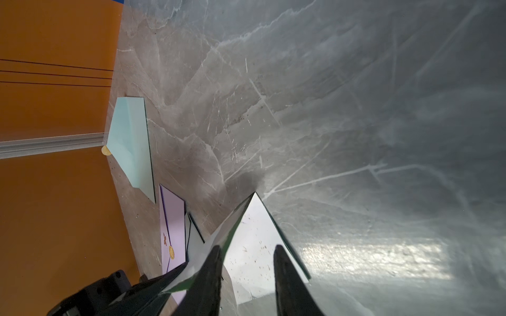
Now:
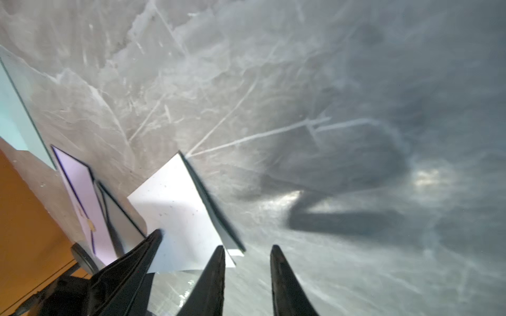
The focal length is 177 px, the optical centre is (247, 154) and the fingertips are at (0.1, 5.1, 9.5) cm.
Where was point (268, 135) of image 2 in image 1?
[339, 176]
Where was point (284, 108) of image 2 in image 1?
[351, 158]
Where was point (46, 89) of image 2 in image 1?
[173, 146]
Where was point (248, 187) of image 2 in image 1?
[321, 218]
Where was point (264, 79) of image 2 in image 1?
[336, 140]
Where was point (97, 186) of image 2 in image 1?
[187, 217]
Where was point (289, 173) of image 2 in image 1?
[357, 206]
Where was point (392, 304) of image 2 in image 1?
out of view
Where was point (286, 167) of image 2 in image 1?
[354, 200]
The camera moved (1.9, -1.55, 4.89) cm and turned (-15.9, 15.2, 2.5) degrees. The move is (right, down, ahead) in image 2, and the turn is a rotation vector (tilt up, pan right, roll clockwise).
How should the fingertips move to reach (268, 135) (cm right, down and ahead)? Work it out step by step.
Same point in image 1: (339, 176)
Lens distortion: small
Corrected for the turn = (339, 176) rotated by (15.9, -15.2, -2.5) degrees = (285, 124)
Parallax in x = 285 - 268 = 17 px
Pixels from centre = 285 - 247 = 38 px
Depth = (focal length · move right - pixels from centre · move ahead) / parallax = (177 · 1.9 - 38 · 4.89) / 17 = (336.3 - 185.82) / 17 = 150.48 / 17 = 8.9 cm
Right of the camera = (x - centre x) · depth / focal length = (268 - 247) · 8.9 / 177 = 1.1 cm
Down from the camera = (y - centre y) · depth / focal length = (135 - 154) · 8.9 / 177 = -1.0 cm
From the fingertips = (right, down, depth) - fingertips = (1.1, -1.0, 8.9) - (0.1, 5.1, 9.5) = (1.0, -6.1, -0.6) cm
Would the fingertips close on that exact spot? no
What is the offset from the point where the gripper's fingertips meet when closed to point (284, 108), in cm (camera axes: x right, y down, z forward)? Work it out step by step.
Same point in image 1: (351, 158)
Lens distortion: small
Corrected for the turn = (351, 158) rotated by (15.9, -15.2, -2.5) degrees = (296, 107)
Parallax in x = 296 - 284 = 12 px
Pixels from centre = 296 - 247 = 49 px
Depth = (focal length · move right - pixels from centre · move ahead) / parallax = (177 · 1.9 - 49 · 4.89) / 12 = (336.3 - 239.61) / 12 = 96.69 / 12 = 8.1 cm
Right of the camera ≈ 1.6 cm
Down from the camera ≈ -1.9 cm
From the fingertips = (right, down, depth) - fingertips = (1.6, -1.9, 8.1) - (0.1, 5.1, 9.5) = (1.5, -7.0, -1.4) cm
Would the fingertips close on that exact spot? no
